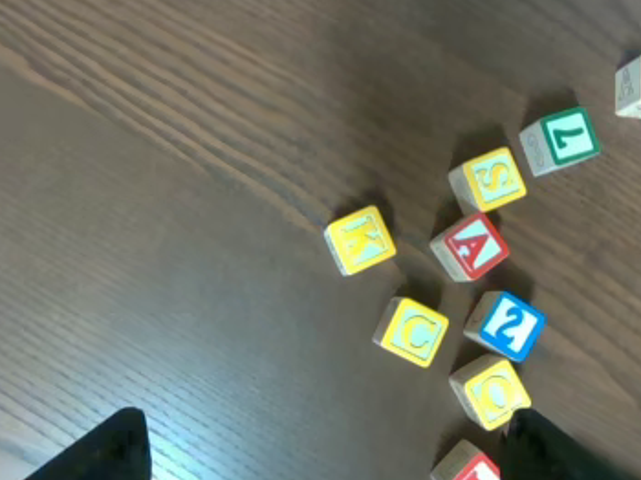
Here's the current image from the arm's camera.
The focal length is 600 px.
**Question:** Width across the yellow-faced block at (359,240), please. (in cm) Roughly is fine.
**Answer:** Around 3 cm across.

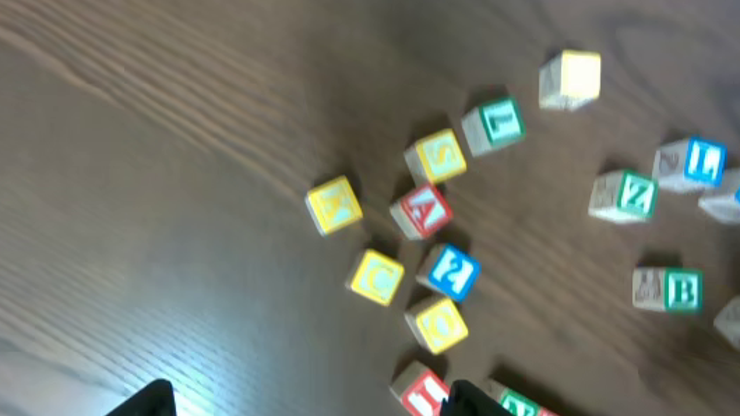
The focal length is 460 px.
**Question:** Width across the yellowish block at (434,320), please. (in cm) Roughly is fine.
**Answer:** Around 3 cm across.

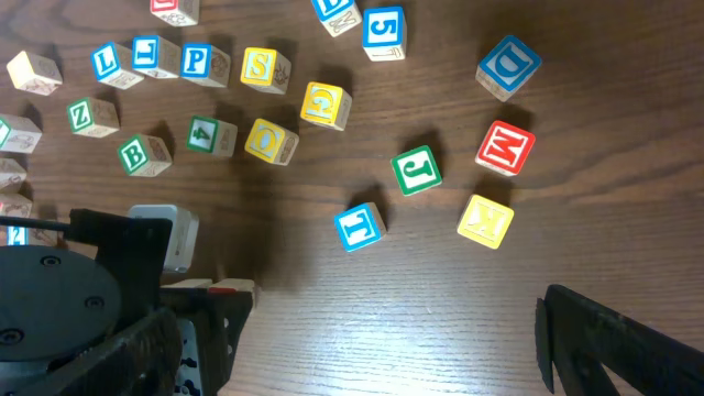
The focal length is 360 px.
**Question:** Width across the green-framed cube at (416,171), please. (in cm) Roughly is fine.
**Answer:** Around 3 cm across.

